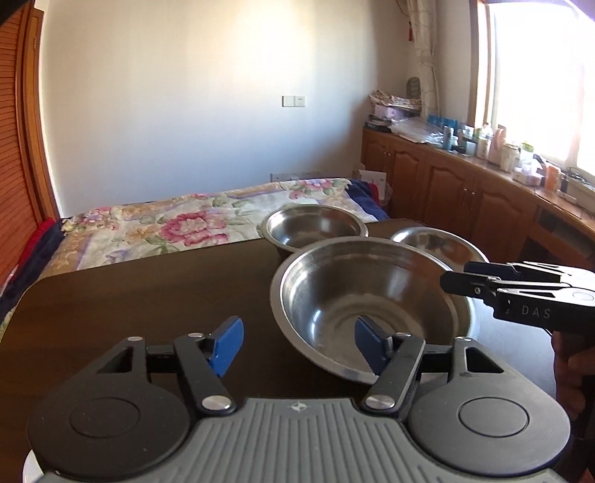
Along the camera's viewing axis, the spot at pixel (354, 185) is 133 cm out.
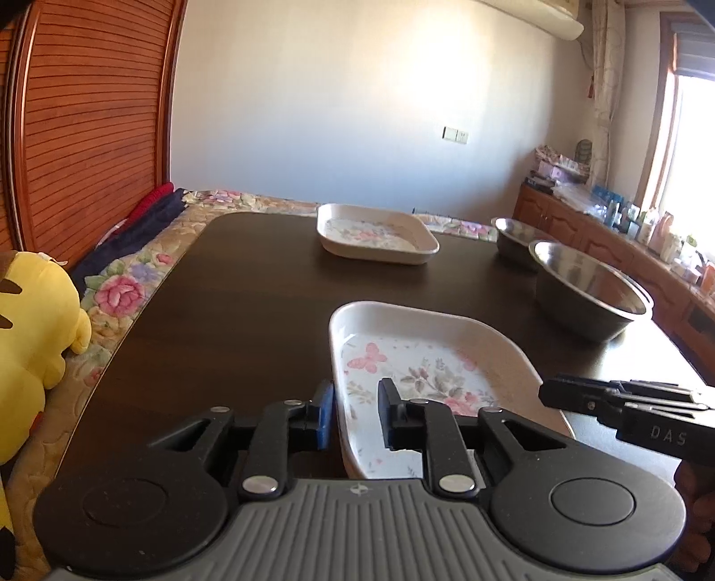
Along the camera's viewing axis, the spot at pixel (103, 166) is 65 cm out.
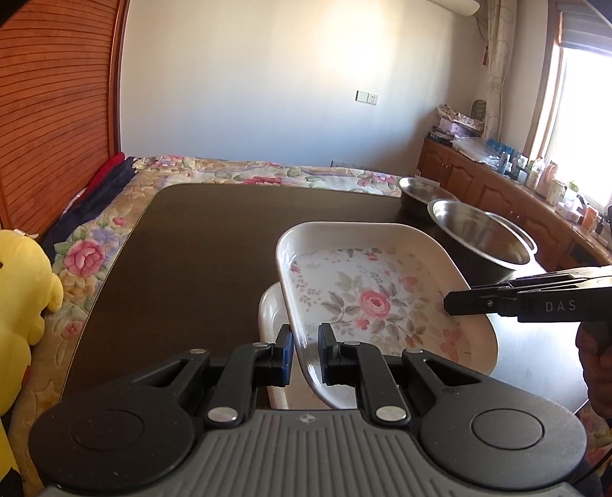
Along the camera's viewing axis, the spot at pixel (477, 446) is 4 cm out.
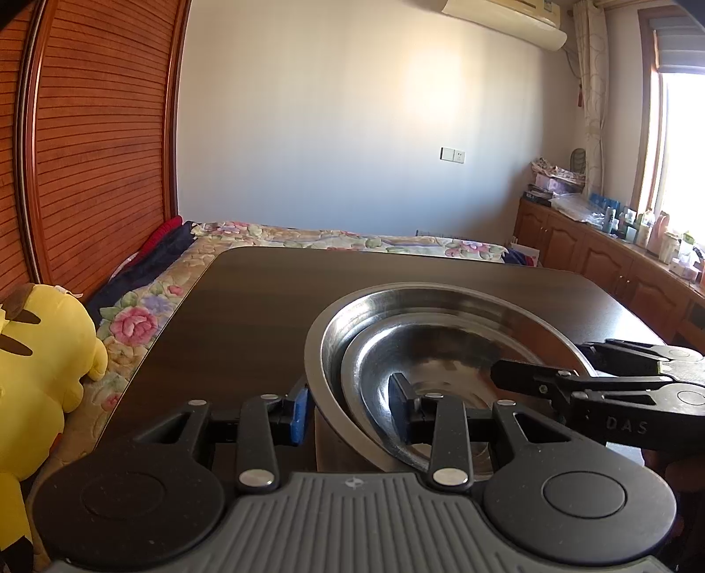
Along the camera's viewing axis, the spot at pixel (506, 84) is 174 cm out.
